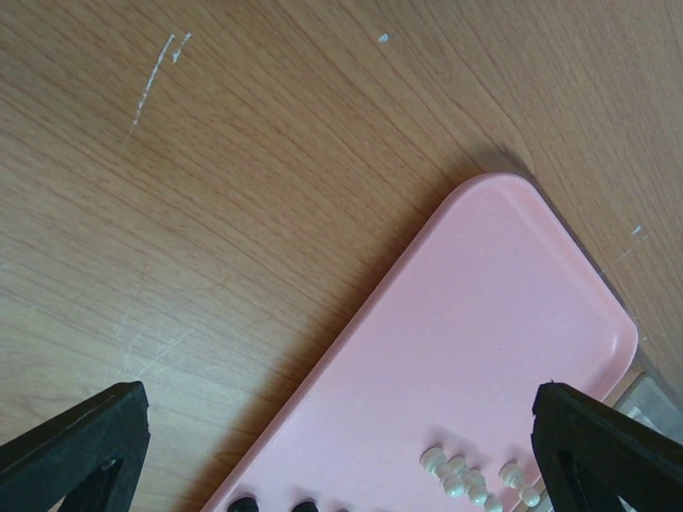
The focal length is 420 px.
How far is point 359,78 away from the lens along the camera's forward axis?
0.159m

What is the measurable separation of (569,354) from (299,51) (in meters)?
0.253

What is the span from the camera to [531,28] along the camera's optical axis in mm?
181

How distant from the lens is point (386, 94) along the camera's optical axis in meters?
0.166

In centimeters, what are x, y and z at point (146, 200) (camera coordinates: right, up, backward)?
(-6.6, 2.0, -14.5)

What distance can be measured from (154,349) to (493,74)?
0.184m

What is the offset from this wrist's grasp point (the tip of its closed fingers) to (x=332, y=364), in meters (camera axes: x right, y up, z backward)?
(-0.003, -0.014, -0.097)

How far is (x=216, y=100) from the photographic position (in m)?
0.142

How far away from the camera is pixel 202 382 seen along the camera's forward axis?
17.9 cm

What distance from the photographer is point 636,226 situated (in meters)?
0.262

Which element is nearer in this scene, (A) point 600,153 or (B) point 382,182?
(B) point 382,182

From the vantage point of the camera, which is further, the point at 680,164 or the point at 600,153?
the point at 680,164

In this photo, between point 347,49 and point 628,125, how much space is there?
171 millimetres

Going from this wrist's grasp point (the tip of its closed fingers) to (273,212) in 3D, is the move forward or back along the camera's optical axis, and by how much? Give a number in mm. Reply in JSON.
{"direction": "forward", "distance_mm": 70}

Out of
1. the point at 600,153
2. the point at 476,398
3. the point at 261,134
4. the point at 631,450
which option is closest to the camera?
the point at 631,450

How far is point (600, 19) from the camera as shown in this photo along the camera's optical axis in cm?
19.4

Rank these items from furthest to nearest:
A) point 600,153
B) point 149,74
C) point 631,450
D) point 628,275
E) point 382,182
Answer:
point 628,275 > point 600,153 > point 382,182 > point 149,74 > point 631,450

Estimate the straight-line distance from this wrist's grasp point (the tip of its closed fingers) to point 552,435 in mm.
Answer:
45

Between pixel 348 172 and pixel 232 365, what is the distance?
97mm

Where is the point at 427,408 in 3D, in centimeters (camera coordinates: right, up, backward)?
(5.2, -8.6, -24.0)

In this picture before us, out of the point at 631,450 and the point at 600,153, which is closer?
the point at 631,450

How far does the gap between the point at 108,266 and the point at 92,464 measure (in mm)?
88

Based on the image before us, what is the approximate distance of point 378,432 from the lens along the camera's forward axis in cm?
23.0

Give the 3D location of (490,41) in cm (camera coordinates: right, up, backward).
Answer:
(6.5, 9.2, -17.5)

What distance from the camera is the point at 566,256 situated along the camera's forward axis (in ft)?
0.761

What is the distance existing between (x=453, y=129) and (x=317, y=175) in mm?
66

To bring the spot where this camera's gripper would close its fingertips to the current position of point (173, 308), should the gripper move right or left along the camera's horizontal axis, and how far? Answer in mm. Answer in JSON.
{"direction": "left", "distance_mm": 65}
